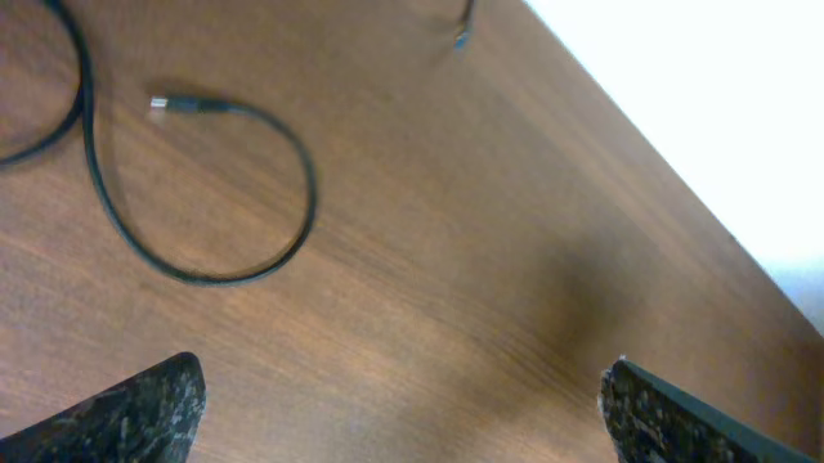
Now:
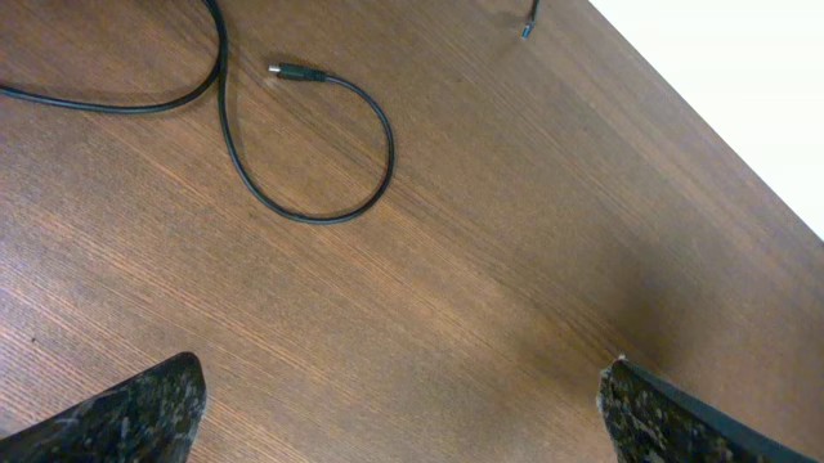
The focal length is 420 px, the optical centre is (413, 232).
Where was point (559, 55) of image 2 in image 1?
[495, 63]
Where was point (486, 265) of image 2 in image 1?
[422, 305]
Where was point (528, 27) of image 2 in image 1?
[464, 35]
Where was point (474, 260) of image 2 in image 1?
[410, 301]
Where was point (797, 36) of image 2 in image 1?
[721, 51]
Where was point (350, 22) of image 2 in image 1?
[256, 34]
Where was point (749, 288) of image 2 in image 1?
[673, 289]
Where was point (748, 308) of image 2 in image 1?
[671, 308]
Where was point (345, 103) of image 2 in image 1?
[254, 136]
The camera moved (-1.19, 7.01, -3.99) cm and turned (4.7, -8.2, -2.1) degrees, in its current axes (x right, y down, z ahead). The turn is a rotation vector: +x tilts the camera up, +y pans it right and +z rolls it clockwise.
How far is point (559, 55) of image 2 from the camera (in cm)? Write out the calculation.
Same point in image 1: (495, 63)
Lens distortion: small
Without the rotation = (495, 63) rotated by (-4.7, 8.2, 2.1) degrees = (562, 100)
Shift in y = 100 − 55 = 45 px
Pixels from centre = 100 − 232 = -132 px
Depth = (focal length × move down − pixels from centre × move ahead) / shift = (420 × 7.01 − (-132) × (-3.99)) / 45 = (2944.2 − 526.68) / 45 = 2417.52 / 45 = 53.7 cm
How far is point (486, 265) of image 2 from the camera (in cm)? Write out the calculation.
Same point in image 1: (422, 305)
Lens distortion: small
Without the rotation = (422, 305) rotated by (-4.7, 8.2, 2.1) degrees = (480, 344)
Shift in y = 344 − 265 = 79 px
Pixels from centre = 344 − 232 = 112 px
Depth = (focal length × move down − pixels from centre × move ahead) / shift = (420 × 7.01 − 112 × (-3.99)) / 79 = (2944.2 − (-446.88)) / 79 = 3391.08 / 79 = 42.9 cm
